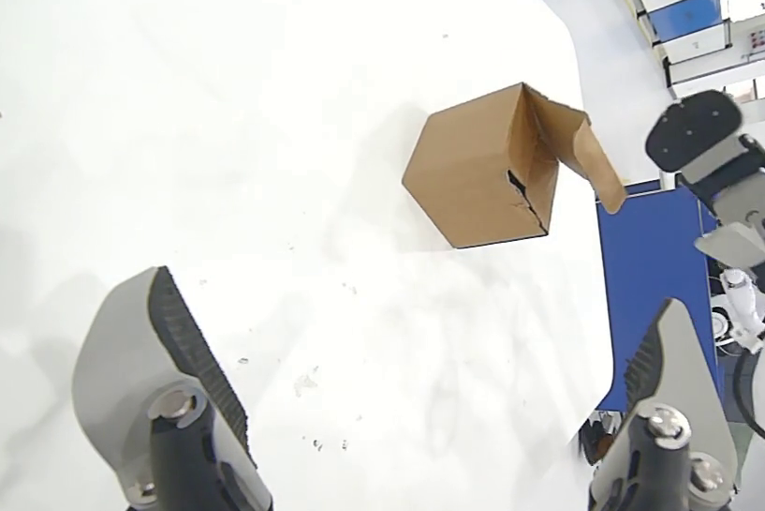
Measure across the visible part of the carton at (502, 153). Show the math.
True size ≈ 10.8 cm
Edges: (482, 95), (532, 237)
Apparent size = √((532 − 482)² + (237 − 95)²) = 151 px
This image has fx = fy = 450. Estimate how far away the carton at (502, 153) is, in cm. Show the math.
Depth = focal length × true size / apparent size = 450 × 10.8 / 151 = 32.2 cm
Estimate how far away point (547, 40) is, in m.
0.614
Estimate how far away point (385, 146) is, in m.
0.313
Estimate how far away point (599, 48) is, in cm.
364.2
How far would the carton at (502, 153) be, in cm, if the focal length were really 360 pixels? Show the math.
Depth = focal length × true size / apparent size = 360 × 10.8 / 151 = 25.7 cm
